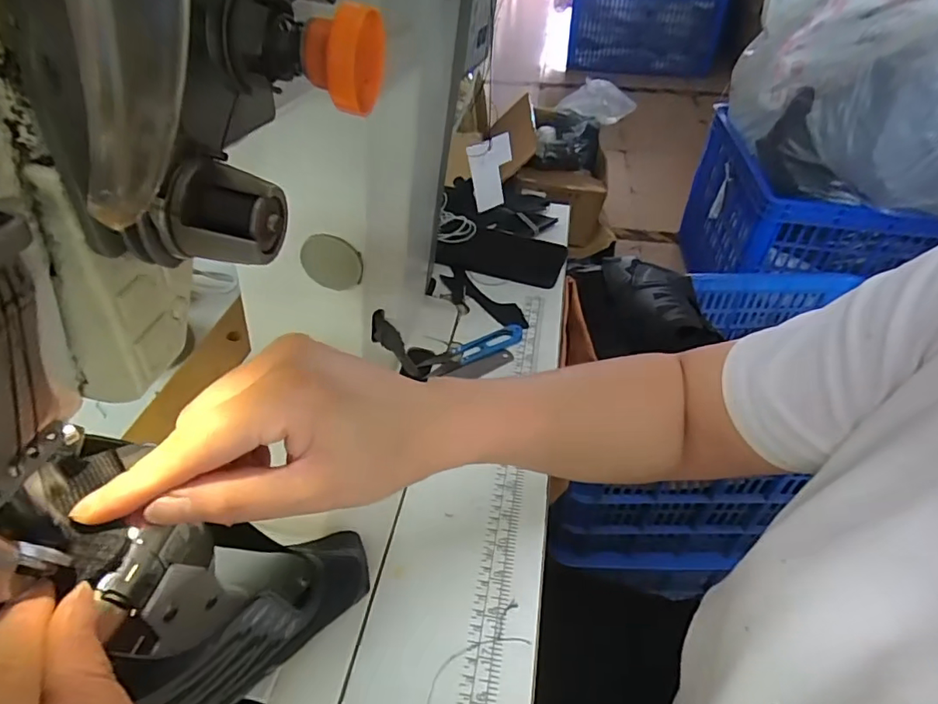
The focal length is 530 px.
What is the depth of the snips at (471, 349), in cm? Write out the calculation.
Edge pixels: (423, 375), (523, 335)
Real size ≈ 11.0 cm
Size in the image = √((523 - 423)² + (375 - 335)²) = 108 px
Depth = focal length · real size / size in the image = 530 · 11.0 / 108 = 54.0 cm
